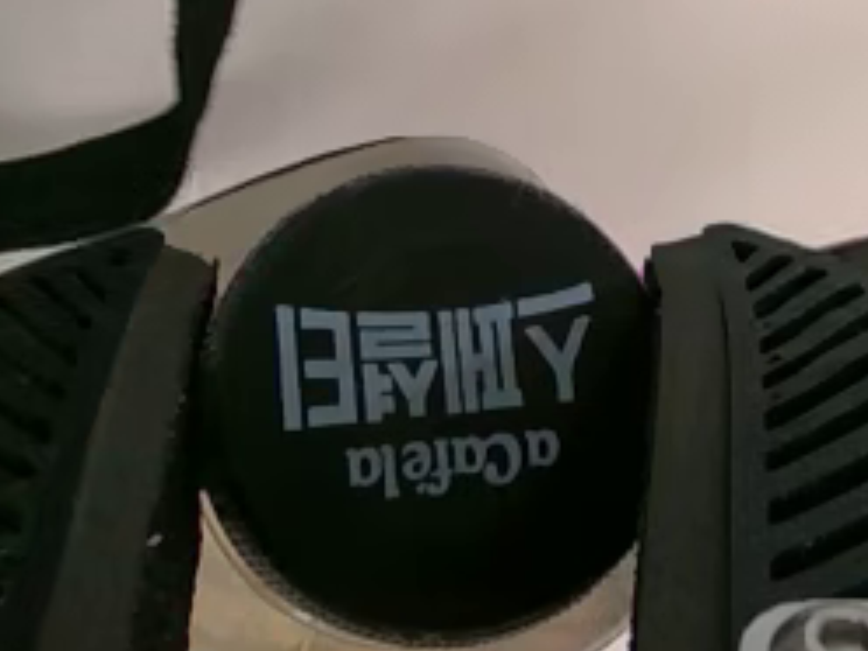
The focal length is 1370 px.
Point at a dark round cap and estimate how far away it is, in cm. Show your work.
Position in the image: (428, 355)
Endpoints: (425, 169), (425, 638)
Span in pixels = 638 - 169 = 469 px
Physical span: about 3.8 cm
Distance from the camera = focal length * physical span / span in pixels = 1370 * 3.8 / 469 = 11.1 cm
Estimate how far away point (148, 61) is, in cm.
39.5
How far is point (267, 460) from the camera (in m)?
0.109
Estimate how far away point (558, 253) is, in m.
0.117
